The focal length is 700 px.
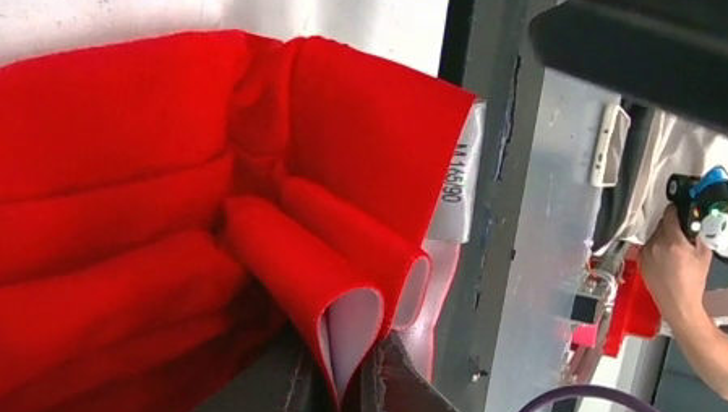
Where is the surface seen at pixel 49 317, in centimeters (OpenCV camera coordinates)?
(-4.5, 1.6, 10.0)

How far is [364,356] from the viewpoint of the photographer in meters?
0.109

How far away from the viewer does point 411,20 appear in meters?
0.227

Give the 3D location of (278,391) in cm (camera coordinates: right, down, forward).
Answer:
(-1.2, 2.5, 9.4)

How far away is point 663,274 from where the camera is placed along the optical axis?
1.029m

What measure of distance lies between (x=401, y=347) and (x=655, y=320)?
3.387 ft

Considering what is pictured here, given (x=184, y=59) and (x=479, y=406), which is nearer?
(x=184, y=59)

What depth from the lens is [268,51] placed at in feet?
0.441

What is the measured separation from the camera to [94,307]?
0.107 meters

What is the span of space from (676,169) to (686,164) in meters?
0.016

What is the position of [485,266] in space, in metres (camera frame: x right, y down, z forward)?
(0.064, 0.032, 0.370)

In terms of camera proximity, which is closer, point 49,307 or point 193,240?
point 49,307

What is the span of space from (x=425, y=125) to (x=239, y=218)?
1.49 inches

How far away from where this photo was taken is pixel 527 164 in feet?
1.364

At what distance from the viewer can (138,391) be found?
0.120 m

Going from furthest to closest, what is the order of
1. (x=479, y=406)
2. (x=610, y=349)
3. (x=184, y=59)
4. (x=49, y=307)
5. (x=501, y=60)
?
(x=610, y=349) → (x=479, y=406) → (x=501, y=60) → (x=184, y=59) → (x=49, y=307)

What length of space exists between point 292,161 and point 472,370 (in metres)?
0.282

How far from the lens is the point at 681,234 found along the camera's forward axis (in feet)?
3.442

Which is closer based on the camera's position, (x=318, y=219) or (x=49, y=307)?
(x=49, y=307)

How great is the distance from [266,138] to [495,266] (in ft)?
0.901

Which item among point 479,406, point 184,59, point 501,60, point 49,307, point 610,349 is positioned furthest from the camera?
point 610,349

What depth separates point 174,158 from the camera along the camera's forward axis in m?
0.126
